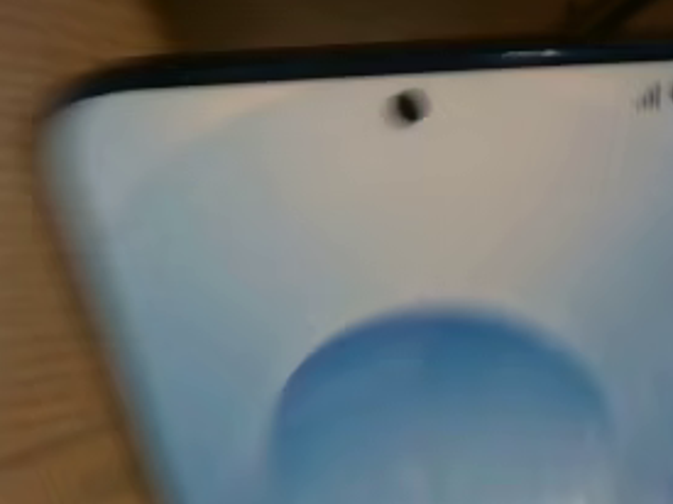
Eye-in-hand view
| the surface at (x=338, y=6) → the surface at (x=280, y=304) length (inches) | 3.2 |
| the surface at (x=591, y=321) ↔ the surface at (x=312, y=123) distance (inches) | 1.5 |
| shallower of the surface at (x=312, y=123) and the surface at (x=338, y=6) | surface at (x=312, y=123) |
| the surface at (x=280, y=304) observed depth (inches) | 3.7 |
| the surface at (x=475, y=3) observed depth (inches) | 6.9 |
| the surface at (x=358, y=189) distance to camera (inches) | 3.5 |
| the surface at (x=189, y=426) depth from viewpoint (inches) | 3.9 |
| true distance the surface at (x=358, y=189) to the surface at (x=189, y=426) (inches) | 1.4 |
